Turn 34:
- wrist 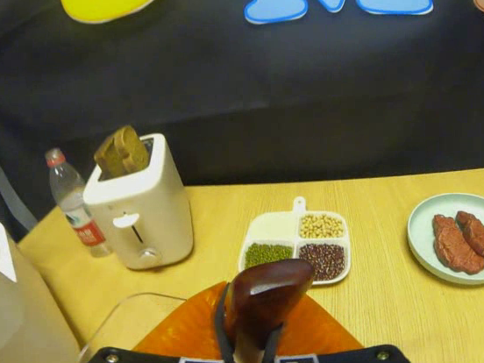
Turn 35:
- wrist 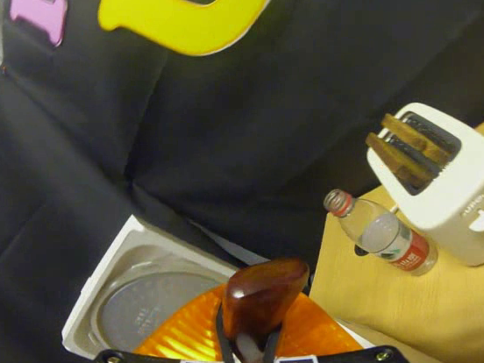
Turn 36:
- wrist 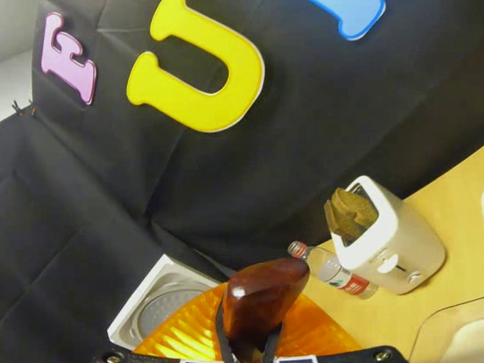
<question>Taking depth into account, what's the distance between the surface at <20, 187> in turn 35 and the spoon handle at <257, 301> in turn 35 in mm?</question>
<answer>921 mm</answer>
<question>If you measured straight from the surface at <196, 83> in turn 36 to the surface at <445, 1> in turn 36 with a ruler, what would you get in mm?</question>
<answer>569 mm</answer>
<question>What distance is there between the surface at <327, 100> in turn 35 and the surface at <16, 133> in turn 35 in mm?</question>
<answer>794 mm</answer>
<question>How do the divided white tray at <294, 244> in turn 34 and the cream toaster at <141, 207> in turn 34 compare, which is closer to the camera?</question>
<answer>the cream toaster</answer>
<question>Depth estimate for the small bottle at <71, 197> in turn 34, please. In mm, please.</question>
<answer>400 mm</answer>
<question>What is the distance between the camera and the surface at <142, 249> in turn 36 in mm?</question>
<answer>815 mm</answer>
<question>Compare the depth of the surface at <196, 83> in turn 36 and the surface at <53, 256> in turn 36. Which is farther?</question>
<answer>the surface at <53, 256> in turn 36</answer>
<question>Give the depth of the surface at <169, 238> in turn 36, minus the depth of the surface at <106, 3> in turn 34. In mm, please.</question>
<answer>454 mm</answer>
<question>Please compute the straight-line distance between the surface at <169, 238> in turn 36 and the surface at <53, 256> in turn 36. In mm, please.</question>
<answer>510 mm</answer>
